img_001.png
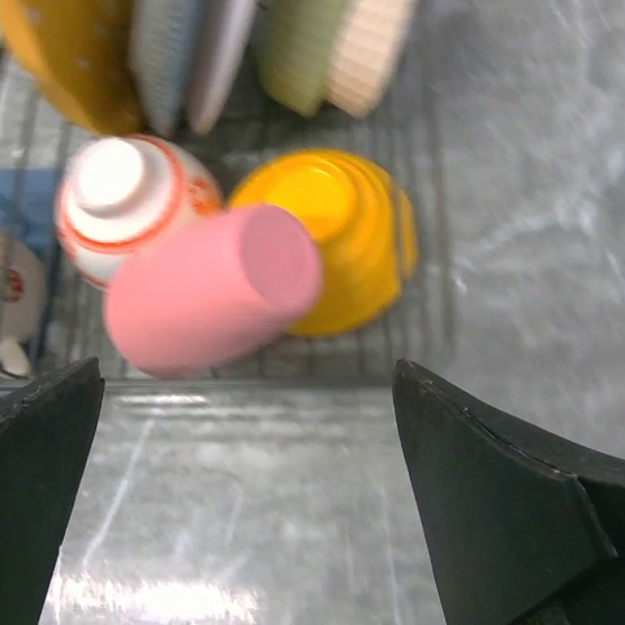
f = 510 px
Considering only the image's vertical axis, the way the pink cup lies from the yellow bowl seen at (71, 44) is down.
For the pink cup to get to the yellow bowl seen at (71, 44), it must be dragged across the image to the left.
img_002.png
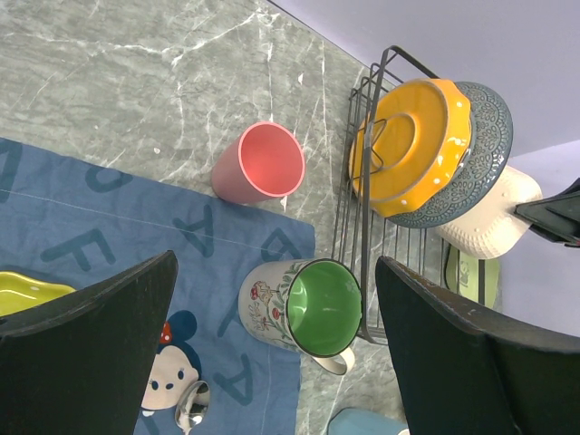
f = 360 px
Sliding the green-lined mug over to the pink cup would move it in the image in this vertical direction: up.
